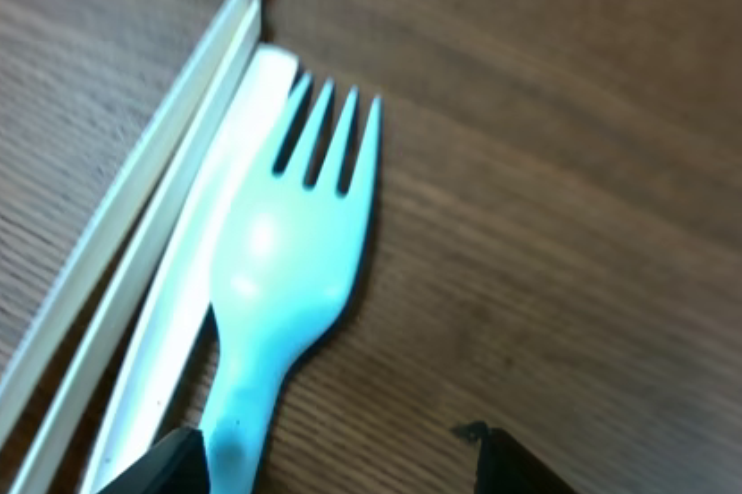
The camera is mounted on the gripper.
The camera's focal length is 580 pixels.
[INFO] Aim at the white plastic fork at (292, 240) image vertical direction: Up.
[INFO] forward fingertip travel left to the white plastic fork at (292, 240): 2.7 cm.
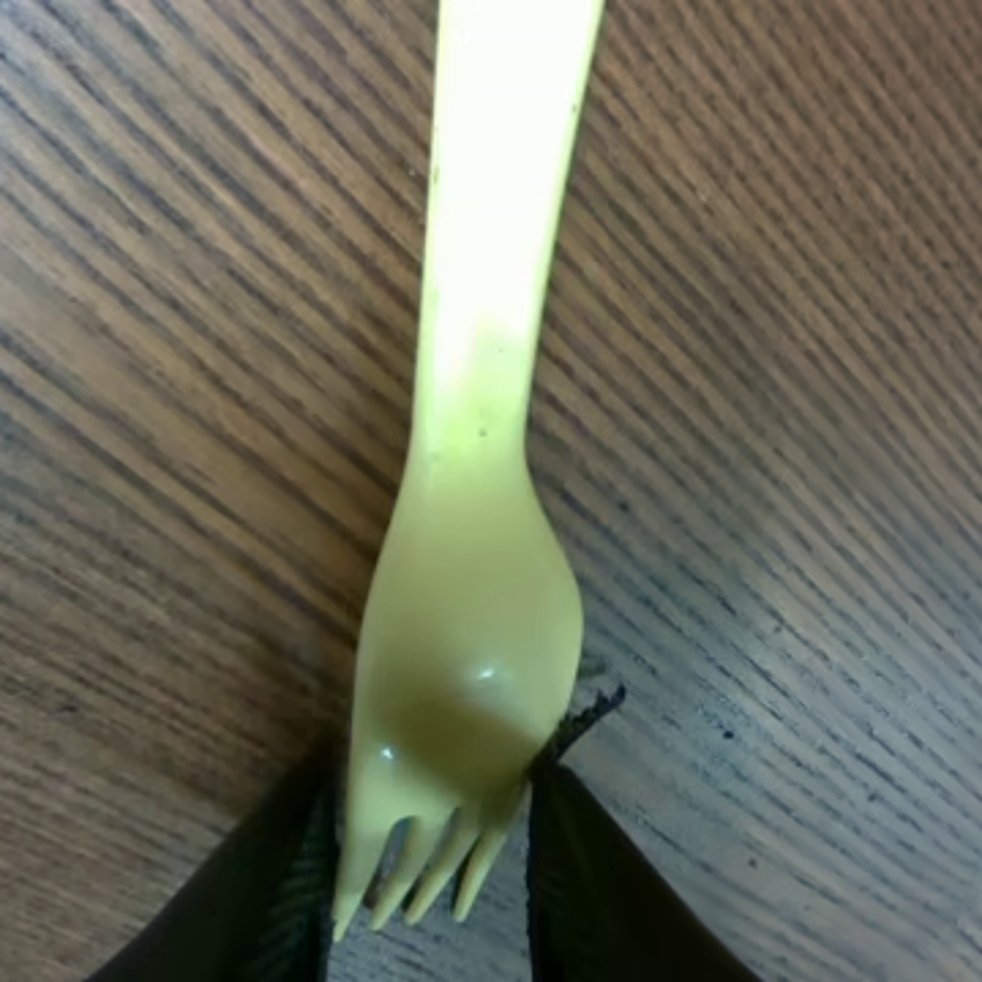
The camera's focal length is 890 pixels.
[INFO] Aim at the pale yellow utensil at (473, 626) image vertical direction: Up.
[INFO] forward fingertip travel left to the pale yellow utensil at (473, 626): 0.6 cm.
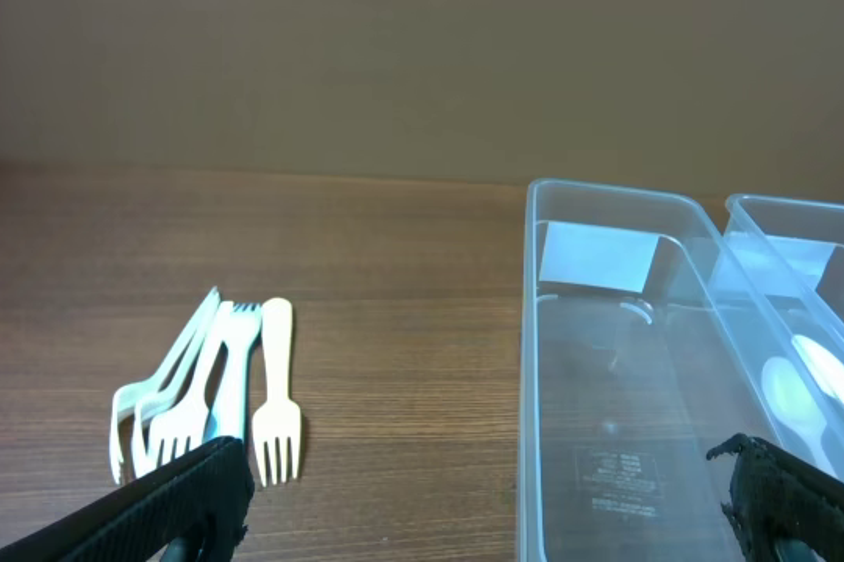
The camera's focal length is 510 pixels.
[INFO] forward fingertip travel left to the white spoon at (785, 391): 17.3 cm.
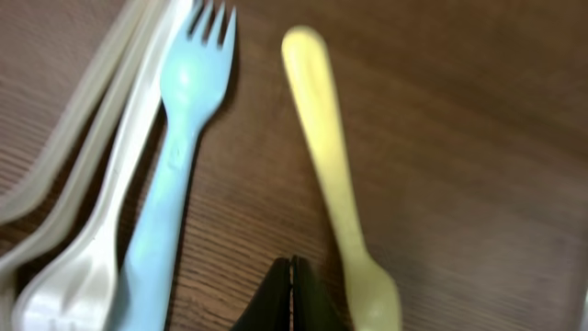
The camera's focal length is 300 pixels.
[INFO] forward fingertip travel left to the pale yellow spoon at (370, 286): 2.5 cm.
